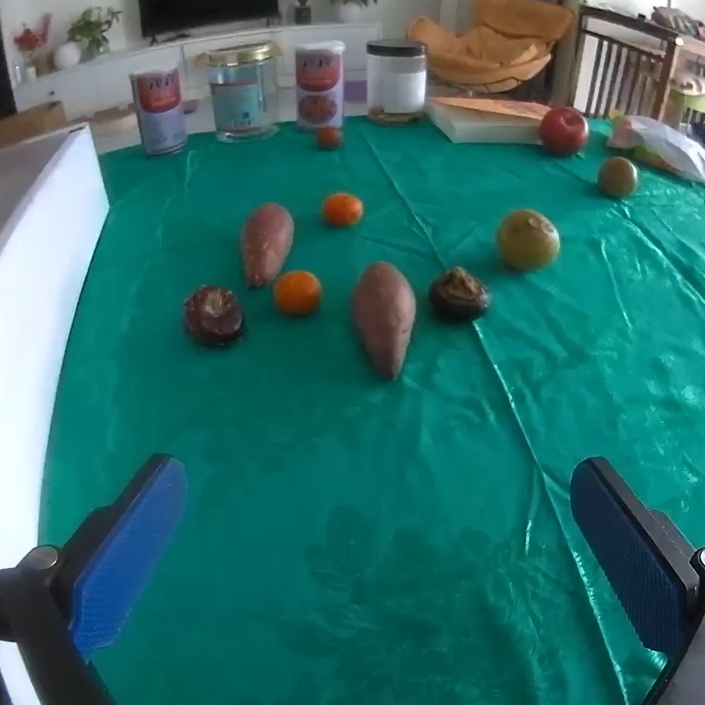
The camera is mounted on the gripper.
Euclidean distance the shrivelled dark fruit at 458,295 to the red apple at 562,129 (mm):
367
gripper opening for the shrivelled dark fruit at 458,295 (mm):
38
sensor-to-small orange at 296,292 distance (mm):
299
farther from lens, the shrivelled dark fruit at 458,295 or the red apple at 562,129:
red apple
